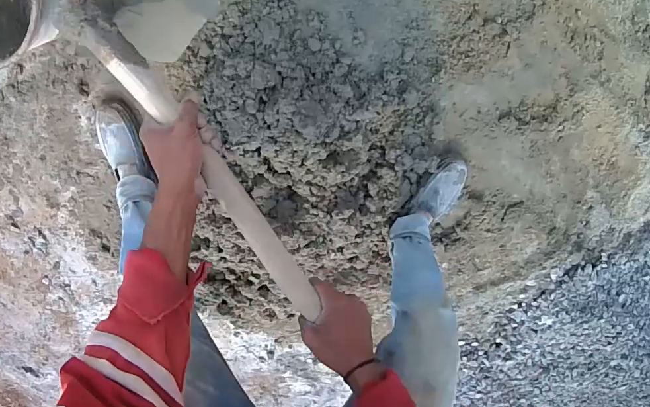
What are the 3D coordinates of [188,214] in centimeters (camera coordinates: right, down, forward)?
(-14.6, 1.1, 42.0)

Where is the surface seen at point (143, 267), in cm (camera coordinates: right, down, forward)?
(-17.2, 6.1, 35.8)

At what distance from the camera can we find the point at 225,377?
57.1cm

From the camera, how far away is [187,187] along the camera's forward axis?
1.380ft

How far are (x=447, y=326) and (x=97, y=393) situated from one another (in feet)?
1.66

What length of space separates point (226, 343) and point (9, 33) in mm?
1165

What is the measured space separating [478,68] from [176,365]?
92.2 cm

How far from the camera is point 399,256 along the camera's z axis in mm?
862

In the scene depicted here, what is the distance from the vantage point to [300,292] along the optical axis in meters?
0.49

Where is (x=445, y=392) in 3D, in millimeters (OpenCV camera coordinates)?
(186, 263, 526)

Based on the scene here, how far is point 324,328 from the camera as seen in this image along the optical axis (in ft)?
1.60

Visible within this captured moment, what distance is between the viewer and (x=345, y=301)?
1.667ft

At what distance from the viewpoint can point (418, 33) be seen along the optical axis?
0.89 m

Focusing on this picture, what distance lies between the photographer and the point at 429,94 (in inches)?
36.65

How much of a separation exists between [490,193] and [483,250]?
0.21 metres

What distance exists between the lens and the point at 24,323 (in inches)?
49.99
